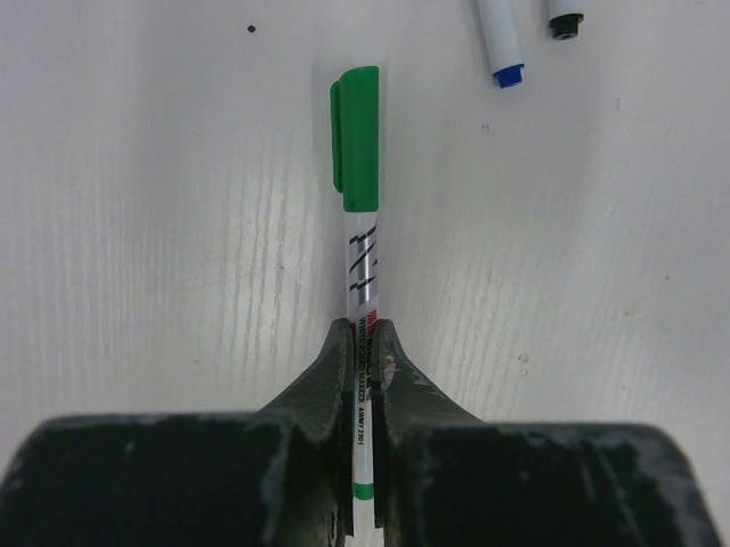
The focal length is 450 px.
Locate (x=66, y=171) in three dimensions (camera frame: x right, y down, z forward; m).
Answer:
(-0.099, -0.033, 0.143)

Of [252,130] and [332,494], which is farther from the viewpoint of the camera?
[252,130]

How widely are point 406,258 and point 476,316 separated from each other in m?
0.032

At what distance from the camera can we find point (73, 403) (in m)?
0.157

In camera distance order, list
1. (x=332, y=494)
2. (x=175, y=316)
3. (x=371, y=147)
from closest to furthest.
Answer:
(x=332, y=494) → (x=371, y=147) → (x=175, y=316)

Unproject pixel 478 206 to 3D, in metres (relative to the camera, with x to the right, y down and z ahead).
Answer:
(0.036, -0.022, 0.148)

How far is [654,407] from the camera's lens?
0.163 metres

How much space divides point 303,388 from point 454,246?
8.0cm

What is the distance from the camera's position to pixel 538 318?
15.6 centimetres

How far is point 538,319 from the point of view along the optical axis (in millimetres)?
156

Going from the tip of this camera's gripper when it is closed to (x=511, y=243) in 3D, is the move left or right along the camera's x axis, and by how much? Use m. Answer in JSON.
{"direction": "right", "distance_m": 0.050}

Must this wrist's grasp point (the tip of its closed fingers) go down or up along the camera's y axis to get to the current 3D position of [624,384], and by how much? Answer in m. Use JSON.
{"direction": "down", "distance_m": 0.022}

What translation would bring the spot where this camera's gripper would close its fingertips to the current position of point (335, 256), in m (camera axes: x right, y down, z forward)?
(-0.010, -0.025, 0.001)

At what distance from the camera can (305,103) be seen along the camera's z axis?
141mm

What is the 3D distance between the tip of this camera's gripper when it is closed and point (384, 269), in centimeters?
2.2

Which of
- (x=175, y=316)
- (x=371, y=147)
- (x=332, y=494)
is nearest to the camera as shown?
(x=332, y=494)

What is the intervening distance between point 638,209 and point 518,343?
6.1 centimetres

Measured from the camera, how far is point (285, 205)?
147 millimetres

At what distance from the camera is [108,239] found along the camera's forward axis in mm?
147

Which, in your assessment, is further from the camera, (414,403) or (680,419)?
(680,419)

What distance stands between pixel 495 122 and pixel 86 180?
0.135 meters

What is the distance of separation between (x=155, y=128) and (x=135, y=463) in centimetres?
13.5

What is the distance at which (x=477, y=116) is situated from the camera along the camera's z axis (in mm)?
143

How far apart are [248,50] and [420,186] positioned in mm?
69

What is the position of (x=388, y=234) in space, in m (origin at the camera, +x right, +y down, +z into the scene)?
(0.006, -0.013, 0.149)

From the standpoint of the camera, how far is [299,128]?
14.3cm

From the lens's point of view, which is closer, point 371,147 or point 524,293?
point 371,147
